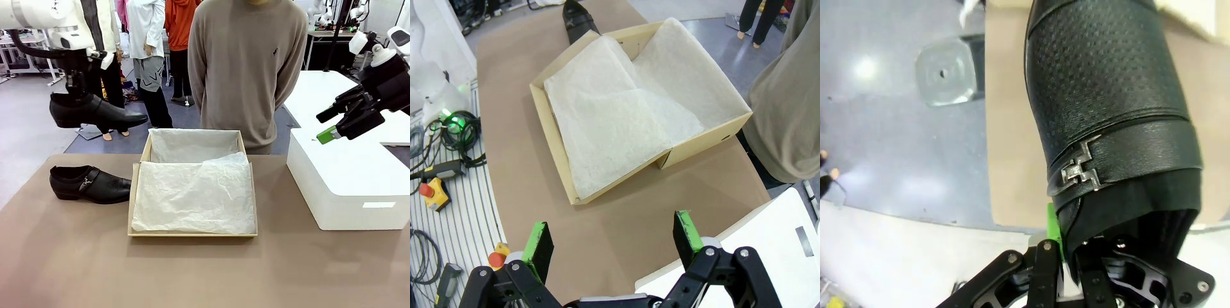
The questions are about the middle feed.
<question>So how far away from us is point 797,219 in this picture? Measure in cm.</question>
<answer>33.5</answer>
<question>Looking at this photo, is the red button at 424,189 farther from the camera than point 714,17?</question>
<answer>no</answer>
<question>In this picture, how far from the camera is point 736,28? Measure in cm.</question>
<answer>215.2</answer>
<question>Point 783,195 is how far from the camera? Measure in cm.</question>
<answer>33.2</answer>
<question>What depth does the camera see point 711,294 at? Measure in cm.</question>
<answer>37.2</answer>
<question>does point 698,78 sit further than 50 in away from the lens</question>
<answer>no</answer>
